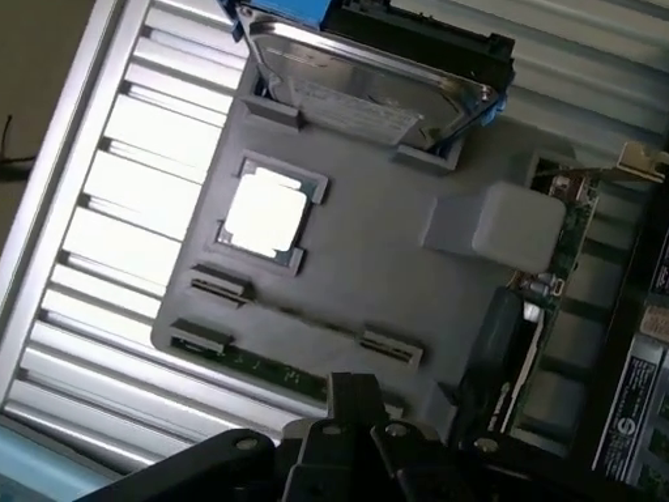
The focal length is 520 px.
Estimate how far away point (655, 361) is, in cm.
30.4
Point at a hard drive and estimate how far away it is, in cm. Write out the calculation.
Position in the image: (374, 71)
Opposite edges: (227, 12), (495, 112)
Apparent span = sqrt((495 - 227)**2 + (112 - 12)**2) = 286 px
Actual span ~ 11.0 cm
Depth = focal length * actual span / apparent span = 520 * 11.0 / 286 = 20.0 cm
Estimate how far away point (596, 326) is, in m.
0.324
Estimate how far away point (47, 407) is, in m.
0.332
